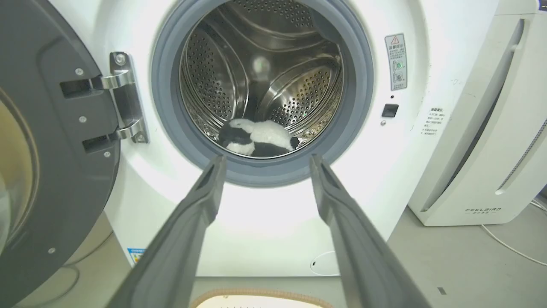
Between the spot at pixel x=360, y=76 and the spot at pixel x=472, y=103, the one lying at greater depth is the spot at pixel x=472, y=103.
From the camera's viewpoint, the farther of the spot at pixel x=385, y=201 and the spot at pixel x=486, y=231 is the spot at pixel x=486, y=231.
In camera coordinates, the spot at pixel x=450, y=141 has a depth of 633 millimetres.
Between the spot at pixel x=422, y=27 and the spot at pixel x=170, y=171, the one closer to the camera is the spot at pixel x=422, y=27.
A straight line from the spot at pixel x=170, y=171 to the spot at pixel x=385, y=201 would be 421 millimetres long.
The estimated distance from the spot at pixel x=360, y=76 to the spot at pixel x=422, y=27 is 98 millimetres.
